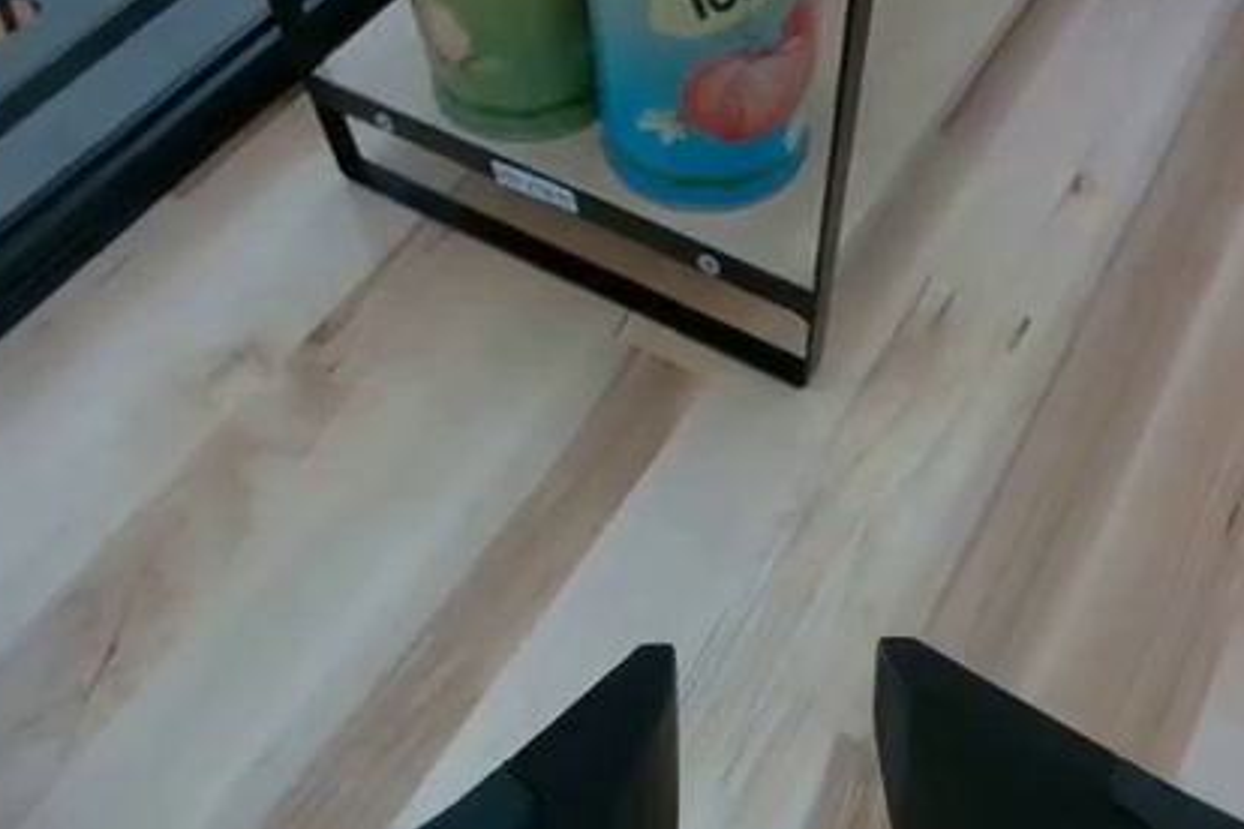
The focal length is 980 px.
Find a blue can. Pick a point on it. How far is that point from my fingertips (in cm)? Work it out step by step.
Where the fingertips would meet: pixel (775, 685), depth ≈ 11.0 cm
Blue can: pixel (707, 25), depth ≈ 24.7 cm
Ahead = object depth − fingertip depth = 24.7 − 11.0 = 13.7 cm
Right of the fingertips ≈ -0.4 cm
Down from the fingertips ≈ -14.4 cm
Straight-line distance = √(ahead² + right² + down²) = √(13.7² + (-0.4)² + (-14.4)²) = 19.9 cm
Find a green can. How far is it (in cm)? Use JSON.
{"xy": [500, 13], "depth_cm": 28.2}
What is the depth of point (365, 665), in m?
0.284
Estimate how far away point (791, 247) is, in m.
0.294
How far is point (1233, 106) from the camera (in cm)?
38.9
